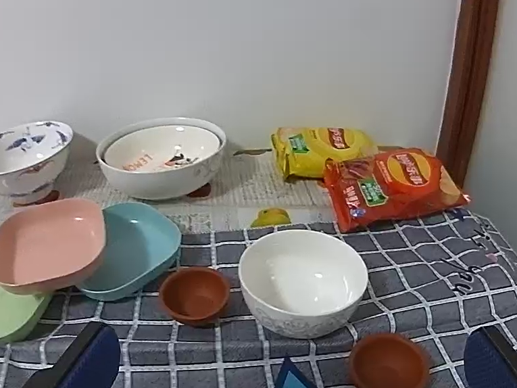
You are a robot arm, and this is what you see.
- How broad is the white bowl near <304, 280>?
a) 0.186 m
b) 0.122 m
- b) 0.122 m
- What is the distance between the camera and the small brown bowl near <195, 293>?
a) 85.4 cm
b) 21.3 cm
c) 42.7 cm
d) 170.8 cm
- c) 42.7 cm
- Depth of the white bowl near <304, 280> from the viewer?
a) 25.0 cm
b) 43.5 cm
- b) 43.5 cm
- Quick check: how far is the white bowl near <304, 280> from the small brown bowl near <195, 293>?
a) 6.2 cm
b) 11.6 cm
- b) 11.6 cm
